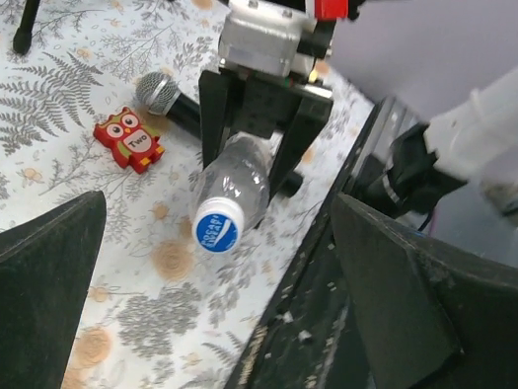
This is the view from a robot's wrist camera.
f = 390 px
> If the picture were rotated 90 degrees to the left, would the red owl block at [132, 141] sit below or above the cap at [220, 216]?
Options: below | above
below
> If every pixel's x is replaced by the image width minus x, which side of the cap at [220, 216] does the red owl block at [132, 141] land on, right or left?
Options: left | right
right
> If the microphone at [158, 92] is the target, is a rightward correction in the camera view the wrong move?
Options: no | yes
yes
> If the image were mirrored left to right before planning, on which side, right or left, would the microphone appear?
Options: right | left
right
> To drag a selection box from the center of the cap at [220, 216] to the center of the microphone in top-origin pixel coordinates, would the y displacement be negative or positive?
Options: positive | negative
negative
> If the photo were read like a map with north at the top, which of the cap at [220, 216] or the red owl block at [132, 141] would be further north?
Options: the cap | the red owl block
the red owl block
